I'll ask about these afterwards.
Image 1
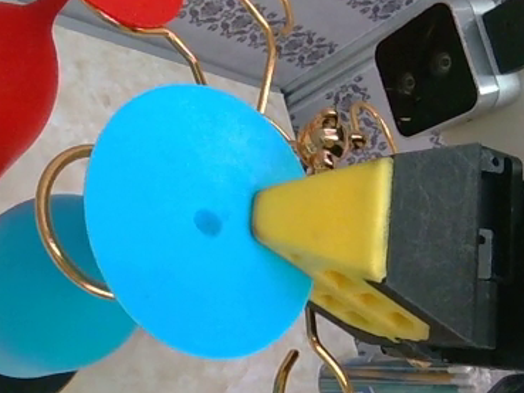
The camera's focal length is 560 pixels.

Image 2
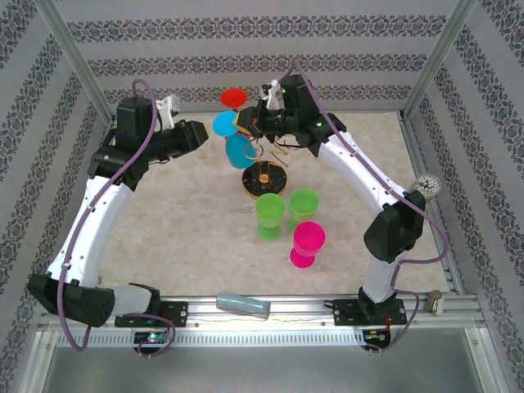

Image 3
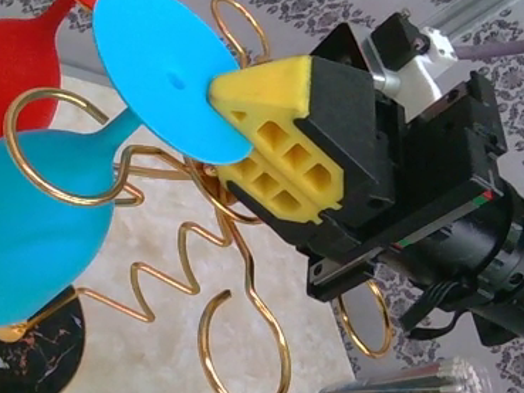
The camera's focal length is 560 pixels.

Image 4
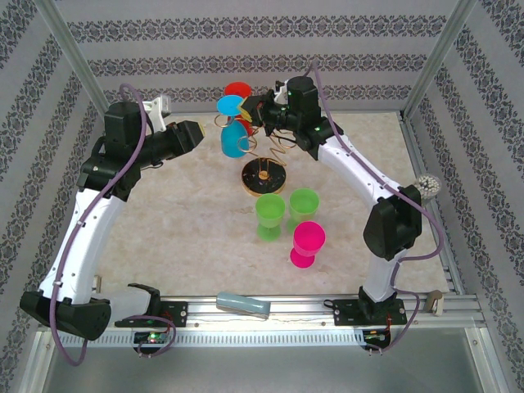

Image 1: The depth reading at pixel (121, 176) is 13.6 cm.
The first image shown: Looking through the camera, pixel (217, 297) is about 14.7 cm away.
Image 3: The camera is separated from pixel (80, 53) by 67.8 cm.
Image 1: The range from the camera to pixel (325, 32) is 85.3 cm.
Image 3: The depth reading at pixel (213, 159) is 18.9 cm.
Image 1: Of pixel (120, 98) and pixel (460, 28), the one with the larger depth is pixel (120, 98).
